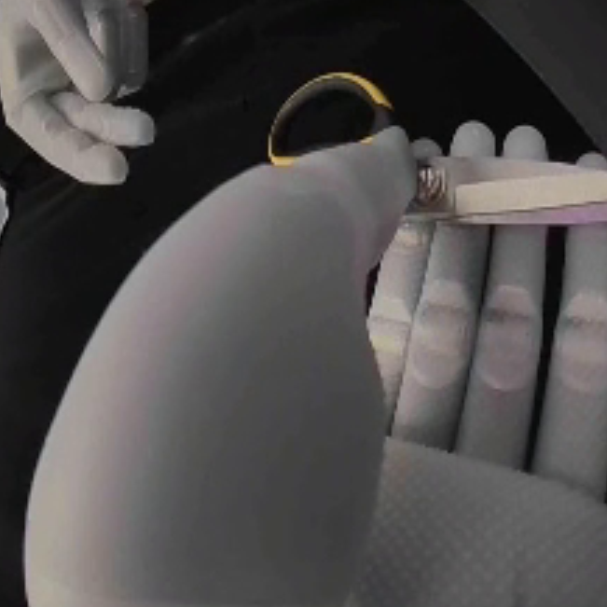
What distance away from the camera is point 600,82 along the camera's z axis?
199mm

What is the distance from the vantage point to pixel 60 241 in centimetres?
106.3

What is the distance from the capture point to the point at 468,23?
77.8cm

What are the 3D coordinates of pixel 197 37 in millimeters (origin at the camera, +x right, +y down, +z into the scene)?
(-359, -700, 1099)

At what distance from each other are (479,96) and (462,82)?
53 millimetres

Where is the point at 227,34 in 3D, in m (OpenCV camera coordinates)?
(-0.253, -0.702, 1.099)

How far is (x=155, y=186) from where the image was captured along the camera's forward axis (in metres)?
0.96

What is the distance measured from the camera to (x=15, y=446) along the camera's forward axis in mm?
818

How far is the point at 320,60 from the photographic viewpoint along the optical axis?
911mm

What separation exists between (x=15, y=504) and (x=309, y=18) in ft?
4.40

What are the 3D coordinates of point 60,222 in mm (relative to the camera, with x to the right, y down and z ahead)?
(-820, -200, 1108)

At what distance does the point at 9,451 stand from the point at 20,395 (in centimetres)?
12.9

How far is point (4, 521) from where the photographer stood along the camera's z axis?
73.7 cm

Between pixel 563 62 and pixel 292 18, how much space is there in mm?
997

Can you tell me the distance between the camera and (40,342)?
92.3 cm

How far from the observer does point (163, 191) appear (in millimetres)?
936
